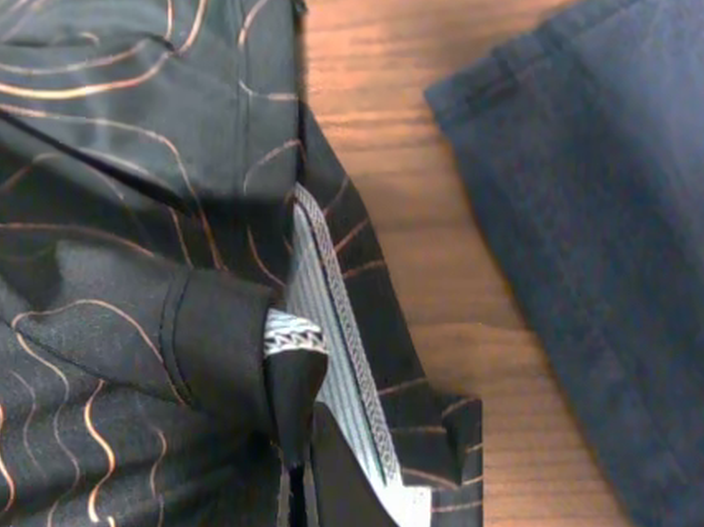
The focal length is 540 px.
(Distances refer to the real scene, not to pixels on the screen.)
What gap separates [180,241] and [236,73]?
59 mm

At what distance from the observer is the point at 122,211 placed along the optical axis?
16.5 cm

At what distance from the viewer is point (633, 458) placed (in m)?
0.163

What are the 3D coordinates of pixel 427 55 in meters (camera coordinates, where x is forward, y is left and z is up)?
(0.184, -0.025, 0.071)

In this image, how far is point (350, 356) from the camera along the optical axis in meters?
0.158

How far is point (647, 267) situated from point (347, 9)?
128 millimetres

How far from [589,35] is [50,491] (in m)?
0.223

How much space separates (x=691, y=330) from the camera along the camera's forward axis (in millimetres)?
169

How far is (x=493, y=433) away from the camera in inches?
6.49

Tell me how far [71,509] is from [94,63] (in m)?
0.143

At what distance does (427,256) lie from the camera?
6.80 inches

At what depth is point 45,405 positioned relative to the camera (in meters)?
0.152

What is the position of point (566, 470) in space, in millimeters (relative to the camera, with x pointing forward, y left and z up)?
(164, -62, -60)

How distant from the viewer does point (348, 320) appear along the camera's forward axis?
0.527ft

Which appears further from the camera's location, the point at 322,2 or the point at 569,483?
the point at 322,2

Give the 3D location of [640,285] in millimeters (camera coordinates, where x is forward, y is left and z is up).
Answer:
(171, -86, -7)

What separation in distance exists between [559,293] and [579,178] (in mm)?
37

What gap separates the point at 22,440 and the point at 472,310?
142mm

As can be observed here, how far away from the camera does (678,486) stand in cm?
16.2
